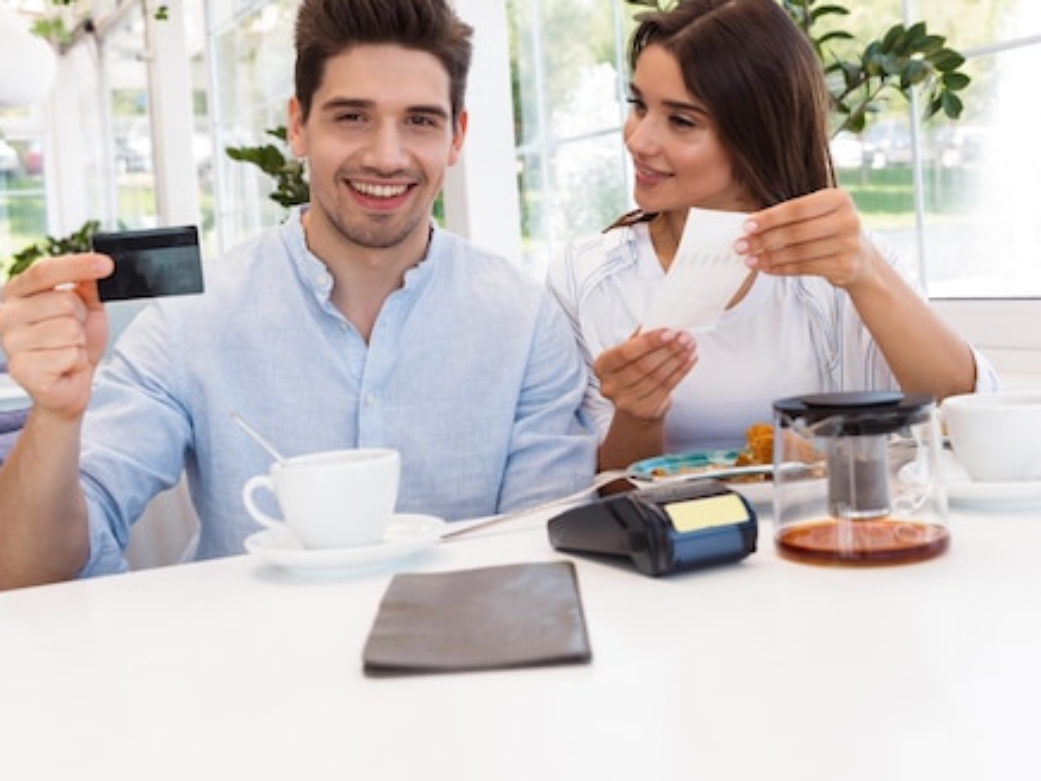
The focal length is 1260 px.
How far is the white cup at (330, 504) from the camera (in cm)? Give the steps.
Opposite edges: (242, 502), (399, 487)
Actual size ≈ 14.3 cm
Size in pixels = √((399 − 242)² + (502 − 487)²) = 158 px
Distance from the camera = focal length × actual size ÷ size in pixels = 1260 × 14.3 ÷ 158 = 114.0 cm
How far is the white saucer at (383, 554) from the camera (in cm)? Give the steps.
Opposite edges: (248, 553), (446, 532)
Actual size ≈ 17.7 cm
Size in pixels = √((446 − 248)² + (553 − 532)²) = 199 px
Distance from the camera = focal length × actual size ÷ size in pixels = 1260 × 17.7 ÷ 199 = 112.1 cm
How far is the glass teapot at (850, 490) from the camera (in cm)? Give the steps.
Opposite edges: (772, 481), (943, 481)
Actual size ≈ 14.9 cm
Size in pixels = 943 − 772 = 171 px
Distance from the camera = focal length × actual size ÷ size in pixels = 1260 × 14.9 ÷ 171 = 109.8 cm
